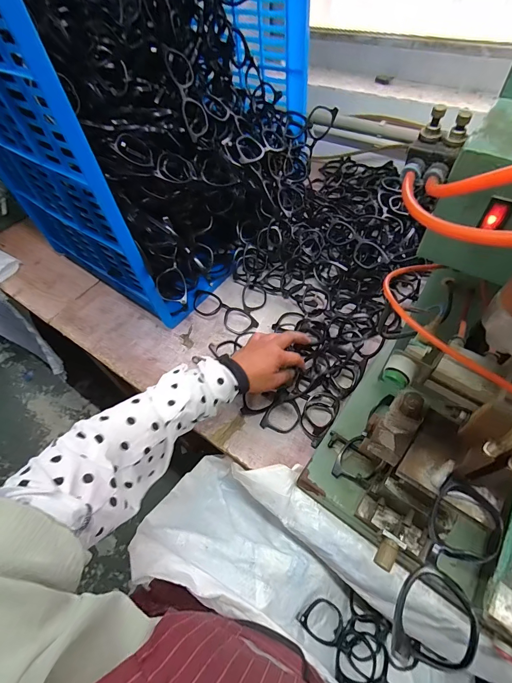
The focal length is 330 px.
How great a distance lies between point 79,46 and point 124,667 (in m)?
0.615

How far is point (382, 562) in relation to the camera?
33.2 centimetres

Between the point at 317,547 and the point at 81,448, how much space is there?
0.316 m

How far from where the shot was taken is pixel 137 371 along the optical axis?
0.577m

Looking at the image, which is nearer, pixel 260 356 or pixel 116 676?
pixel 116 676

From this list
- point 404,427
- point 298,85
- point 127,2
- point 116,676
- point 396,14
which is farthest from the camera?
point 396,14

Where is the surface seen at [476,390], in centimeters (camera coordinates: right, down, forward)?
(15.3, 3.4, 22.5)

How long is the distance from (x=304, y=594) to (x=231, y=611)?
4.34 inches

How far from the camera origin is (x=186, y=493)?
0.537 meters

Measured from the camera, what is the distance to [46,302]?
693mm

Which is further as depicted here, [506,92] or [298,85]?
[298,85]

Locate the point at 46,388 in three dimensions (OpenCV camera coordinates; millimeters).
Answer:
(-909, 204, 1411)

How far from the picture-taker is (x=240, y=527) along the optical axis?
49.6cm

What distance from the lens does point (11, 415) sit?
1.376 m

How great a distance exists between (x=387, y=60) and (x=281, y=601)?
110.9cm

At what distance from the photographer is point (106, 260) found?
1.880 ft

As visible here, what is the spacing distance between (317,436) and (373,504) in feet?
0.411

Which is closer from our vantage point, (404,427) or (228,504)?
(404,427)

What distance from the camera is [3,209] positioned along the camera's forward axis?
32.11 inches

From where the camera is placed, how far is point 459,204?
0.697ft

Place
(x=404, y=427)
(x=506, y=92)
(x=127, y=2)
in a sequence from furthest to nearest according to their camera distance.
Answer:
(x=127, y=2), (x=404, y=427), (x=506, y=92)

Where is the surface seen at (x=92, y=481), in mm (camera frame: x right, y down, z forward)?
(-145, 125, 291)

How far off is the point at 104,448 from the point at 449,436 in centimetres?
33.2
